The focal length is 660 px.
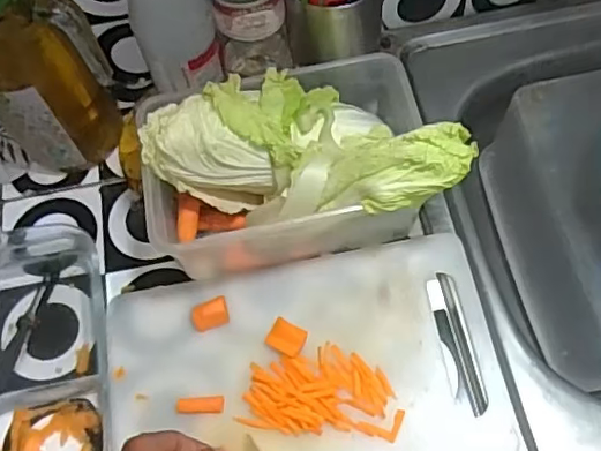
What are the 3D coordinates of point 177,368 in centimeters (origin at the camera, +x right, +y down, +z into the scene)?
(-10.5, 12.2, 56.4)

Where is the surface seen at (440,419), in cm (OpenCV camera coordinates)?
(11.1, 15.4, 52.4)

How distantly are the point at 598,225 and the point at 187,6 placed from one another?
0.393 meters

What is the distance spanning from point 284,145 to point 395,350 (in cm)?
19.0

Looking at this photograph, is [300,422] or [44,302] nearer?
[300,422]

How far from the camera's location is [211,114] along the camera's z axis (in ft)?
1.753

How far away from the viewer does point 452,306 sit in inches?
22.50

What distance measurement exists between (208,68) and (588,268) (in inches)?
14.80

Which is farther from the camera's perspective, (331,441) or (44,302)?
(44,302)

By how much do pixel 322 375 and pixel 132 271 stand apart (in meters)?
0.201

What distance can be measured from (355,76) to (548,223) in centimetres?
22.1

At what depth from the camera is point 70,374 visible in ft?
1.844

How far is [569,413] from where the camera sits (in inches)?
20.87

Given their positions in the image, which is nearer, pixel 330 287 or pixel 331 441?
pixel 331 441

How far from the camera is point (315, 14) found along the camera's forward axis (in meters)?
0.555

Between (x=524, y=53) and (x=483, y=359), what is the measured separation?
32.9cm

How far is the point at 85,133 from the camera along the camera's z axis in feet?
2.116

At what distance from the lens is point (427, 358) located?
0.538m

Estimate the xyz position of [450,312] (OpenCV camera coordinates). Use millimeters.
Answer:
(130, 75, 572)

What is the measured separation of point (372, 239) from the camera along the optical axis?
61.4cm

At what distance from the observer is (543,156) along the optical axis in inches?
23.49
